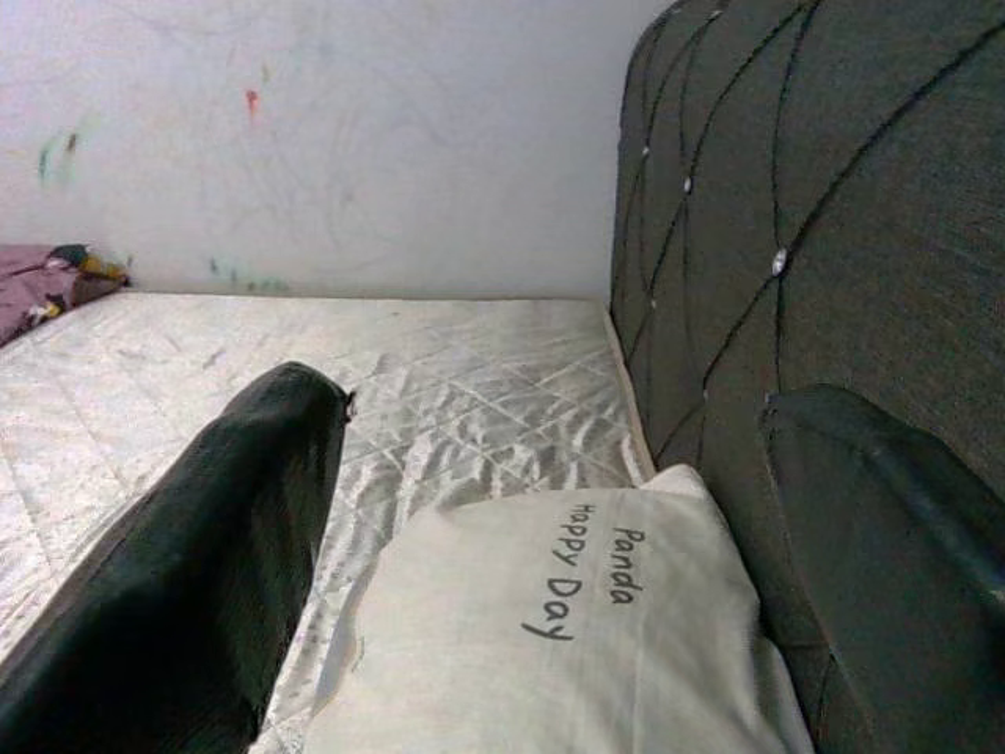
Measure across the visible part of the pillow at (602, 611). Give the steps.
Actual size ≈ 30.1 cm
Edges: (344, 611), (757, 611)
Apparent size = 757 - 344 = 413 px
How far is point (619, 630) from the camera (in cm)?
39.1
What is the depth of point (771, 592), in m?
0.436
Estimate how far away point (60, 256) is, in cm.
129.4
